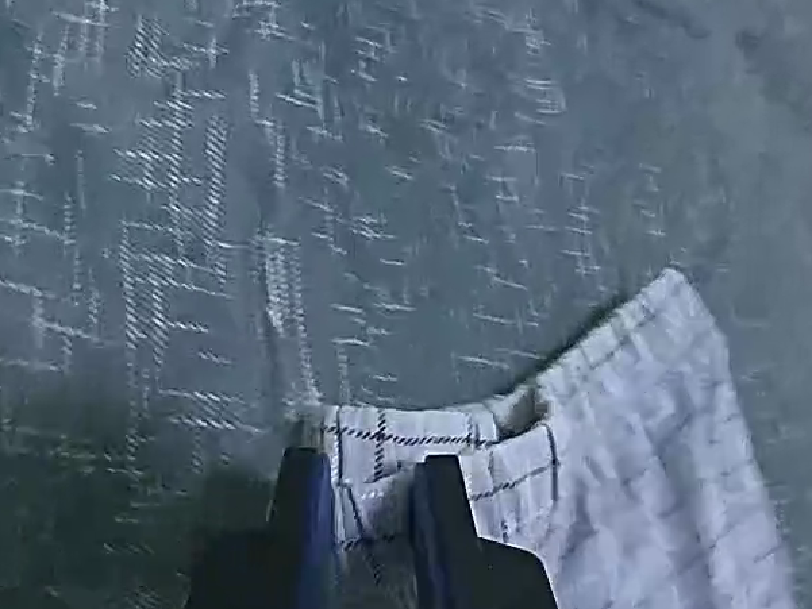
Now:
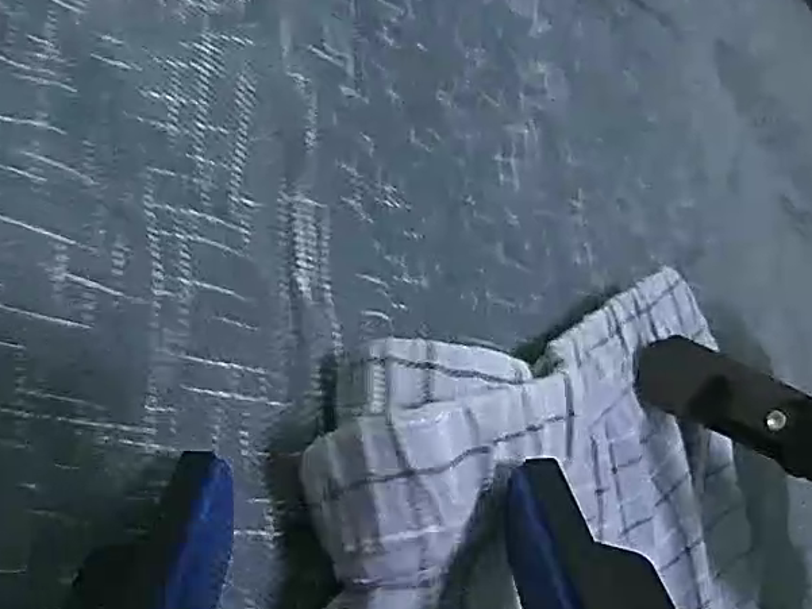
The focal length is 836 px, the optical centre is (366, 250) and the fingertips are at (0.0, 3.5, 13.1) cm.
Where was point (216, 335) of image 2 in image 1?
[192, 370]
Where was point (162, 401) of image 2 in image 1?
[142, 432]
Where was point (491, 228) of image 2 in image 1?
[483, 249]
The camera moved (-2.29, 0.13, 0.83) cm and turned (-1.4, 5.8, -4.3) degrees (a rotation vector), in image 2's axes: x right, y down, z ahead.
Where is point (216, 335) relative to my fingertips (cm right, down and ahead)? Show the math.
In image 1: (192, 370)
Lens distortion: small
Without the rotation = (192, 370) rotated by (1.4, -5.8, 4.3) degrees = (94, 335)
Shift in x = 94 - 216 = -122 px
Pixels from centre = 94 - 366 = -272 px
Depth = (focal length × move right - pixels from centre × move ahead) / shift = (836 × (-2.29) - (-272) × 0.83) / (-122) = (-1914.44 - (-225.76)) / (-122) = -1688.68 / (-122) = 13.8 cm
Right of the camera = (x - centre x) × depth / focal length = (216 - 366) × 13.8 / 836 = -2.5 cm
Down from the camera = (y - centre y) × depth / focal length = (335 - 250) × 13.8 / 836 = 1.4 cm
From the fingertips = (right, down, depth) - fingertips = (-2.5, 1.4, 13.8) - (0.0, 3.5, 13.1) = (-2.5, -2.1, 0.7) cm
If I closed now, would that point be between the fingertips? maybe
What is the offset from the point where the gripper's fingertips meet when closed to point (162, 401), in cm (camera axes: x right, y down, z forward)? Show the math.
In image 1: (142, 432)
Lens distortion: small
Without the rotation = (142, 432) rotated by (1.4, -5.8, 4.3) degrees = (37, 396)
Shift in x = 37 - 162 = -125 px
Pixels from centre = 37 - 366 = -329 px
Depth = (focal length × move right - pixels from centre × move ahead) / shift = (836 × (-2.29) - (-329) × 0.83) / (-125) = (-1914.44 - (-273.07)) / (-125) = -1641.37 / (-125) = 13.1 cm
Right of the camera = (x - centre x) × depth / focal length = (162 - 366) × 13.1 / 836 = -3.2 cm
Down from the camera = (y - centre y) × depth / focal length = (401 - 250) × 13.1 / 836 = 2.4 cm
From the fingertips = (right, down, depth) - fingertips = (-3.2, 2.4, 13.1) - (0.0, 3.5, 13.1) = (-3.2, -1.1, 0.0) cm
If I closed now, would that point be between the fingertips? maybe
